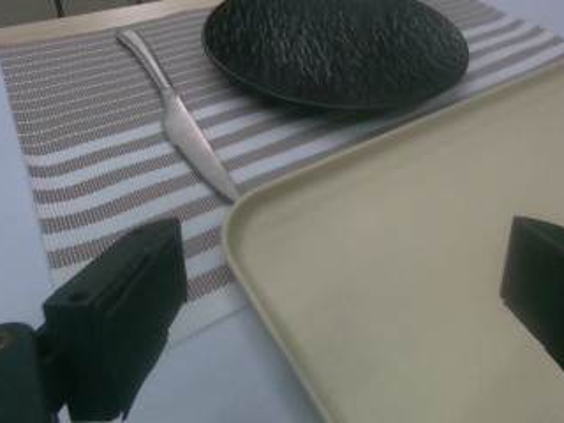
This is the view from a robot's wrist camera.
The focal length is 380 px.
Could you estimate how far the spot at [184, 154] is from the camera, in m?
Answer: 0.238 meters
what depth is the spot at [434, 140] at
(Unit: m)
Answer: 0.246 meters
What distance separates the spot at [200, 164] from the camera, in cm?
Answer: 23.2 centimeters
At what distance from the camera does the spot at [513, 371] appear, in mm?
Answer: 159 millimeters
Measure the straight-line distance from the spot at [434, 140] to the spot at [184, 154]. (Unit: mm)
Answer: 161 millimeters
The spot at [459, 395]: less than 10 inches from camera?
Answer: yes
